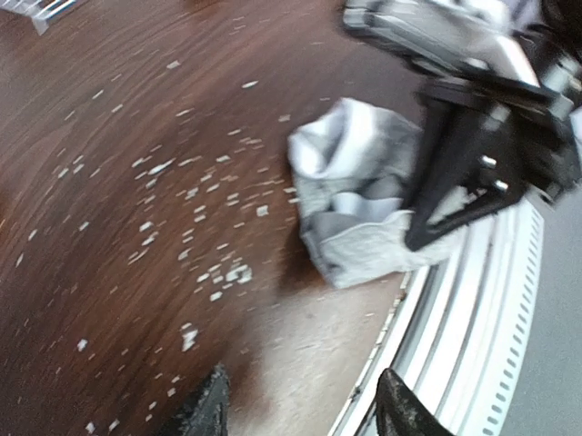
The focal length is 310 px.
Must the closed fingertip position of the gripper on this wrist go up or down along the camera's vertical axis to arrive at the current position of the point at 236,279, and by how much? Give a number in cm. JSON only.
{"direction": "up", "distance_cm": 2.1}

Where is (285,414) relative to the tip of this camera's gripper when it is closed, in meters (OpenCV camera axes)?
(-0.010, 0.059, 0.065)

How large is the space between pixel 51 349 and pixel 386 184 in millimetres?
237

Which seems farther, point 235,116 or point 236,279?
point 235,116

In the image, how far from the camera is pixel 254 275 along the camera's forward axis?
18.2 centimetres

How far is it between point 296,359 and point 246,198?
0.106 metres

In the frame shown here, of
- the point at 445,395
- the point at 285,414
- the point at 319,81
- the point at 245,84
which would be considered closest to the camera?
the point at 285,414

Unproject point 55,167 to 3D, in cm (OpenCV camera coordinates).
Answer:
(-17.0, -4.1, 16.3)

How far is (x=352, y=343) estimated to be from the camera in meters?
0.185

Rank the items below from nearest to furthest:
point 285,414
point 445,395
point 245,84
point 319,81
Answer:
point 285,414, point 445,395, point 245,84, point 319,81

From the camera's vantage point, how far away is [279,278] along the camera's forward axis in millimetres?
186

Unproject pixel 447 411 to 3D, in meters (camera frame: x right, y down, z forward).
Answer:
(0.112, 0.139, 0.183)

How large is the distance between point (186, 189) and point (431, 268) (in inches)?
7.42

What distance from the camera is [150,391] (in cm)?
14.1

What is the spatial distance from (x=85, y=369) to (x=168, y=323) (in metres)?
0.061

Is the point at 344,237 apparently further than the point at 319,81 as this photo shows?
No

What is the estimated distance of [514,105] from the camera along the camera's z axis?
11.3 centimetres

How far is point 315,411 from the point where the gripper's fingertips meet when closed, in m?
0.093

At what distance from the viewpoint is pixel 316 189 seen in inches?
7.67

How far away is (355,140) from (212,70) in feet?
0.449

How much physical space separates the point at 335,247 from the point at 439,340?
12.1 cm

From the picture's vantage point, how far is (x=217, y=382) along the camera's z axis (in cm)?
8.2

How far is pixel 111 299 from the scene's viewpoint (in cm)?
15.2

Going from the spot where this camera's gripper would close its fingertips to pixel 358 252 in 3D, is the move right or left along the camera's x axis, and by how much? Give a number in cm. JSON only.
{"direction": "right", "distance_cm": 3.1}

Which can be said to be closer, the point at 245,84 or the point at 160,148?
the point at 160,148

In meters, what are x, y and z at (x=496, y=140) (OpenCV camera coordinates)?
(0.095, -0.042, 0.123)

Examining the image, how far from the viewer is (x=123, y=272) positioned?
159 mm
